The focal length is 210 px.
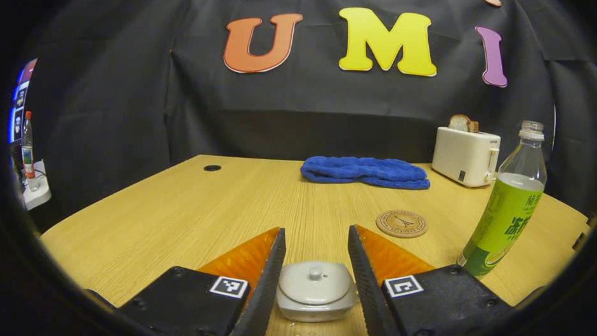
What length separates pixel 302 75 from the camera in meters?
0.589

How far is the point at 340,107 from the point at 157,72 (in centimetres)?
75.5

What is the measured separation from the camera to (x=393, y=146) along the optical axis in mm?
589

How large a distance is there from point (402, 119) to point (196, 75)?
77.0 cm

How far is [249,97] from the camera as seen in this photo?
0.636 metres

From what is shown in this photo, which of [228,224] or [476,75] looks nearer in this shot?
[228,224]

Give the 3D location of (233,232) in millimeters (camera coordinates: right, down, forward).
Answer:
(-96, 109, 277)

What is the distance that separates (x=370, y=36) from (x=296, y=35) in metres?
0.257

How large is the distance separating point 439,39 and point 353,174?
623 mm

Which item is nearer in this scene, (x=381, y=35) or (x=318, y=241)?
(x=318, y=241)

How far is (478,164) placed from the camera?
13.35 inches

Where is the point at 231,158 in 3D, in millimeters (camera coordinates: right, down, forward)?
(-236, -35, 690)

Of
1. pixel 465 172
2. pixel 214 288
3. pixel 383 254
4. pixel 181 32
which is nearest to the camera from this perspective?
pixel 214 288

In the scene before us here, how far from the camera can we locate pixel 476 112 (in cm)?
46.8

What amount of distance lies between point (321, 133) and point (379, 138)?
0.182 meters

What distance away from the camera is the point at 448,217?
282 millimetres

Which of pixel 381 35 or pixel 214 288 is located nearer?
pixel 214 288

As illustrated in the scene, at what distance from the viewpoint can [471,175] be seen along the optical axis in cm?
36.0

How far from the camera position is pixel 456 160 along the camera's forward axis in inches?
16.26

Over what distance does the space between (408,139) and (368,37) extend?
0.412 metres

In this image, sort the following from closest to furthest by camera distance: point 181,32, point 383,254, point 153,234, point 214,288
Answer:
point 214,288, point 383,254, point 153,234, point 181,32

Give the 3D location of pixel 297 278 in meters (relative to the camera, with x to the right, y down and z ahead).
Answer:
(-0.002, 0.076, 0.106)

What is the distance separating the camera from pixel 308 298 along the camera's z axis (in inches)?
3.52
